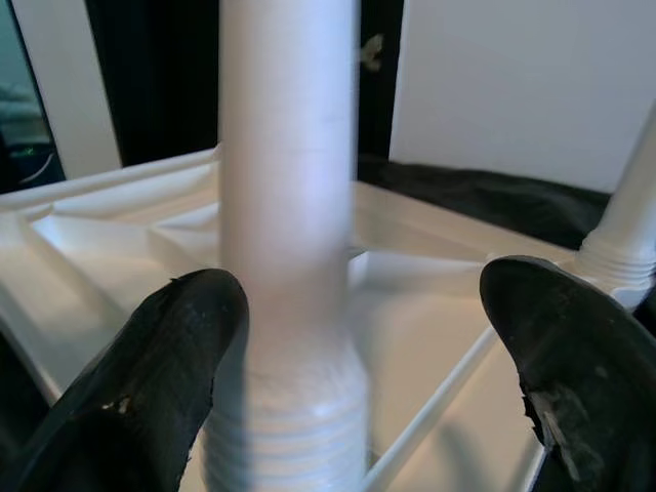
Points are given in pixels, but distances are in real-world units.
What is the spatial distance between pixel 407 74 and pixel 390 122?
0.264 ft

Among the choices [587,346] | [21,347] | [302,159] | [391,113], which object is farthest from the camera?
[391,113]

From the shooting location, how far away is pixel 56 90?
34.10 inches

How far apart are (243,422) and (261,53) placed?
8.5 cm

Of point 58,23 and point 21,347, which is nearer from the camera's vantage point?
point 21,347

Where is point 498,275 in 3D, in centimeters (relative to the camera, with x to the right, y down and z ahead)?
(4.1, 0.8, 9.7)

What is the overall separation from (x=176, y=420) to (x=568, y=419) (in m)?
0.065

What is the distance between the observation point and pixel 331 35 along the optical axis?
9.3 centimetres

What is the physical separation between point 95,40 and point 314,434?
3.342 ft

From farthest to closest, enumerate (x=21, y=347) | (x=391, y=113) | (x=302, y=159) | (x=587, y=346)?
(x=391, y=113)
(x=21, y=347)
(x=302, y=159)
(x=587, y=346)

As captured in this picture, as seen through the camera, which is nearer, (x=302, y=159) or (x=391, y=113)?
(x=302, y=159)

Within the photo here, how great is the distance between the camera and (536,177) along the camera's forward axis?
22.55 inches

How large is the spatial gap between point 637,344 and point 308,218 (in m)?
0.067

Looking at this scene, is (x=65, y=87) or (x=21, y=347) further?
(x=65, y=87)

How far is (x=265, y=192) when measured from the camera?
0.096 metres

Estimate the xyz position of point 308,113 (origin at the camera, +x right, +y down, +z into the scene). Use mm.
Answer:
(-4, -29, 93)

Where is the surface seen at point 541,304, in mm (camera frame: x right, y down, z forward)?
(41, 12, 78)

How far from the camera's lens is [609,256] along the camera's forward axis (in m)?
0.273

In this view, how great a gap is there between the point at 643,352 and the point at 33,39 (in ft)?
3.575

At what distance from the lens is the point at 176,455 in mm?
67

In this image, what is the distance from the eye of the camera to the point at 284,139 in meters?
0.093

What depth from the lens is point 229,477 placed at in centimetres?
10.0

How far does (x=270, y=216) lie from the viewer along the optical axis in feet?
0.318
